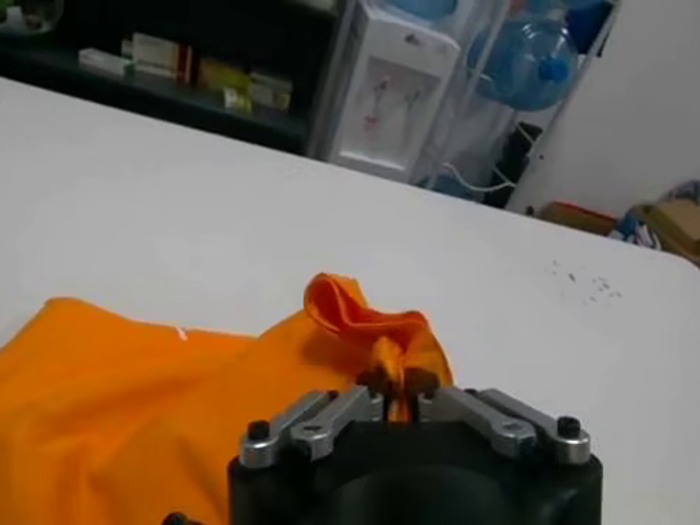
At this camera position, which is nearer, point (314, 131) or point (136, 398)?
point (136, 398)

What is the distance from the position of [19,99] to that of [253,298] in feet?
1.272

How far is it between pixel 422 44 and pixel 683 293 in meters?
1.014

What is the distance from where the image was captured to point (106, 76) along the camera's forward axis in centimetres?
145.8

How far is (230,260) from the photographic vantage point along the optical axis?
43.6 cm

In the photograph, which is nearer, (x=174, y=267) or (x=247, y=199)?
(x=174, y=267)

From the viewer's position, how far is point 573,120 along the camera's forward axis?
196.4 centimetres

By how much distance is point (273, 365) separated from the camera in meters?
0.291

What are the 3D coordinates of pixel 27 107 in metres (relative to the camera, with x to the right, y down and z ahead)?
(-0.356, -0.171, 0.536)

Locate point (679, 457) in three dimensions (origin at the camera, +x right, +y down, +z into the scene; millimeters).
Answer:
(297, 175, 400)

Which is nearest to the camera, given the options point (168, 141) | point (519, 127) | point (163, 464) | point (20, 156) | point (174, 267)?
point (163, 464)

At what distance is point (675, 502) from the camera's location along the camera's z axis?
35.7 centimetres

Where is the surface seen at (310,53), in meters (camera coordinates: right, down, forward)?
(-0.142, -0.750, 1.696)

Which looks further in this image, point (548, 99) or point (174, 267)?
point (548, 99)

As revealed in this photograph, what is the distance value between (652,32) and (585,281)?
1718mm

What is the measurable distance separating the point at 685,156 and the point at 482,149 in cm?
100.1

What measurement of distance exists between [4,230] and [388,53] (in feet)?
3.991

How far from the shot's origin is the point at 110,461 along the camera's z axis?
24.0 centimetres

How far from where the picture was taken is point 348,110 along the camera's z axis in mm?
1478

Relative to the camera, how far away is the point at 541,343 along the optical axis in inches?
18.75

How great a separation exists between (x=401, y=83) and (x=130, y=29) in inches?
37.18

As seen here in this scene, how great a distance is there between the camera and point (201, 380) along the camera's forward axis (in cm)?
28.5

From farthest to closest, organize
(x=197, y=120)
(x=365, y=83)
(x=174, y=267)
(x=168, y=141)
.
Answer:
(x=197, y=120) > (x=365, y=83) > (x=168, y=141) > (x=174, y=267)
